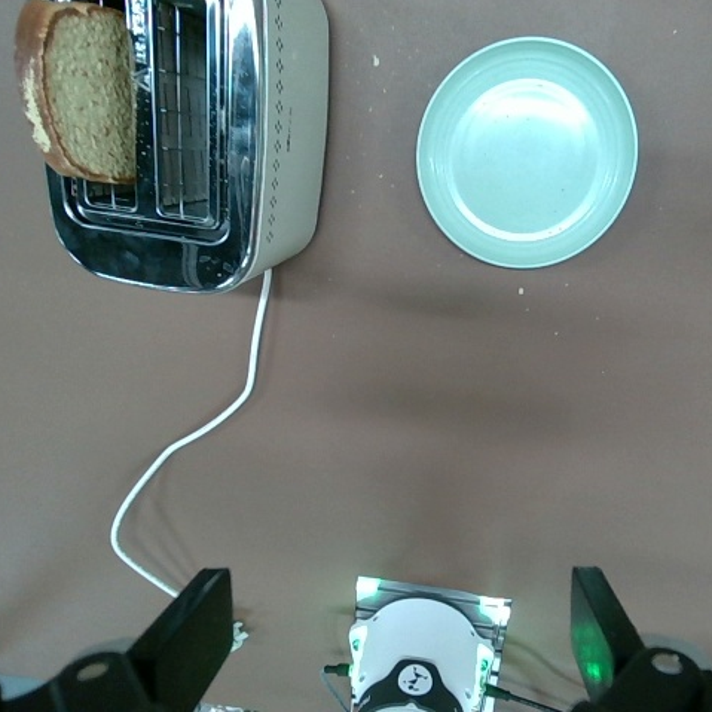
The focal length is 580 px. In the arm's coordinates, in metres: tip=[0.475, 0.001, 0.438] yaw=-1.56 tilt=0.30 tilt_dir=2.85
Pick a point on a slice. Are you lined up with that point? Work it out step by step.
Slice: at (73, 46)
Going straight down, the gripper lands at: (470, 260)
Offset right in the picture: about -0.230 m
Offset up in the picture: about 0.171 m
Picture right, in the arm's axes = (cos(yaw), sin(yaw)) = (cos(-1.56), sin(-1.56)) = (0.011, -1.000)
Picture up, in the arm's axes = (-sin(yaw), cos(yaw)) = (1.000, 0.011)
Move = offset right * picture right + offset up * picture up = -0.230 * (0.011, -1.000) + 0.171 * (1.000, 0.011) = (0.168, 0.232) m
Goal = tip + move = (0.475, 0.001) + (0.168, 0.232) = (0.643, 0.233) m
Length of the move = sqrt(0.168^2 + 0.232^2) = 0.286 m
Lined up (within 0.02 m)? 0.286 >= 0.02, so no
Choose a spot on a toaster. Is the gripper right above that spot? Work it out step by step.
Toaster: at (219, 207)
Going straight down, the gripper lands at: (470, 260)
Offset right in the picture: about -0.166 m
Offset up in the picture: about 0.074 m
Picture right, in the arm's axes = (cos(yaw), sin(yaw)) = (cos(-1.56), sin(-1.56)) = (0.011, -1.000)
Picture up, in the arm's axes = (-sin(yaw), cos(yaw)) = (1.000, 0.011)
Move = offset right * picture right + offset up * picture up = -0.166 * (0.011, -1.000) + 0.074 * (1.000, 0.011) = (0.072, 0.167) m
Goal = tip + move = (0.475, 0.001) + (0.072, 0.167) = (0.547, 0.168) m
Length of the move = sqrt(0.072^2 + 0.167^2) = 0.182 m
Lined up (within 0.02 m)? 0.182 >= 0.02, so no
